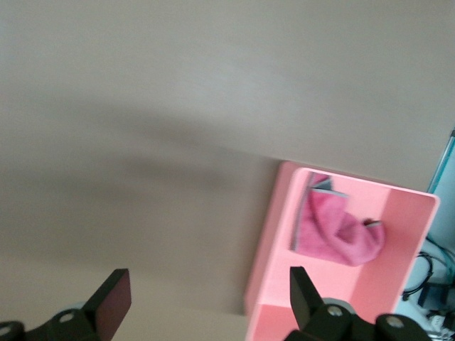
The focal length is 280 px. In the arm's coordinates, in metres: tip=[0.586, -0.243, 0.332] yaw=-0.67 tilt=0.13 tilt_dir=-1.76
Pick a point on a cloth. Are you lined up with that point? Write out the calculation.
Cloth: pixel (329, 234)
Spot straight below the gripper: (209, 161)
Gap right in the image ~ 0.222 m
Gap up in the image ~ -0.140 m
Image right, in the arm's axes = (cos(yaw), sin(yaw)) = (cos(-0.67), sin(-0.67)) = (0.784, -0.621)
Image up, in the arm's axes = (-sin(yaw), cos(yaw)) = (0.621, 0.784)
Move = gap right * image right + gap up * image up = 0.222 * (0.784, -0.621) + (-0.140) * (0.621, 0.784) = (0.087, -0.248) m
Goal = tip + move = (0.586, -0.243) + (0.087, -0.248) = (0.673, -0.491) m
Distance to move = sqrt(0.087**2 + (-0.248)**2) = 0.263 m
Lined up (within 0.02 m)? 0.263 >= 0.02, so no
